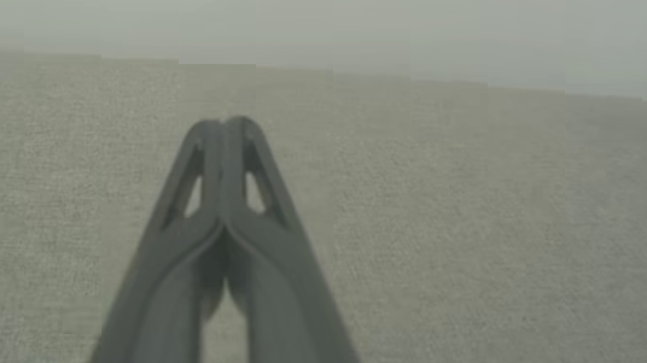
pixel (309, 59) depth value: 0.680 meters.
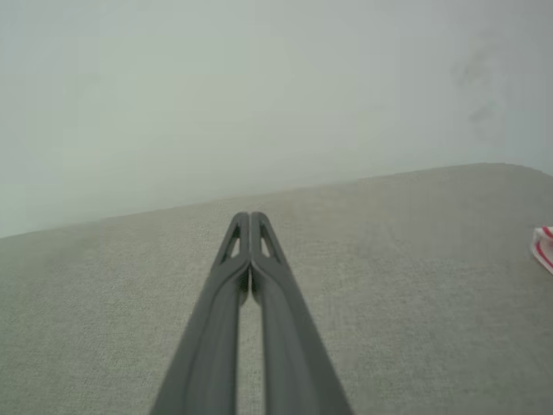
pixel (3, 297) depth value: 0.322 meters.
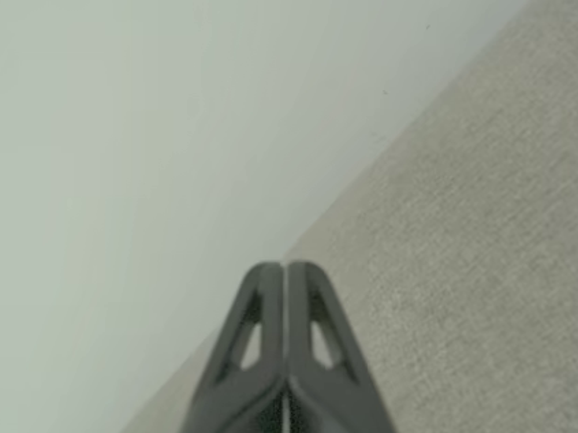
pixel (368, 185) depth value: 0.450 meters.
